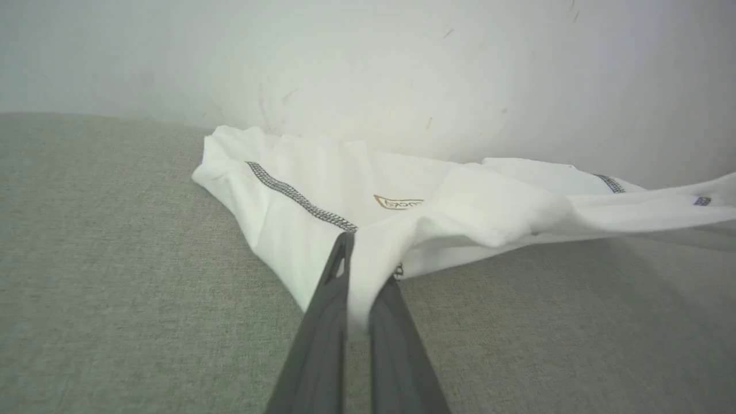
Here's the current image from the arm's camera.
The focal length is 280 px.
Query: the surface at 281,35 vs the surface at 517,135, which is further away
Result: The surface at 517,135
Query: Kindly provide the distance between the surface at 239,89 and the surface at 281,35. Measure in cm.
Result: 9.7 cm
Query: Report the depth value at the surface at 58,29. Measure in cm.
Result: 31.4 cm
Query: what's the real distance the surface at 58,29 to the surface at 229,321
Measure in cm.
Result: 43.8 cm
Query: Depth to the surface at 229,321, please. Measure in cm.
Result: 14.7 cm
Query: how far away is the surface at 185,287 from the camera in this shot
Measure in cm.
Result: 15.6 cm
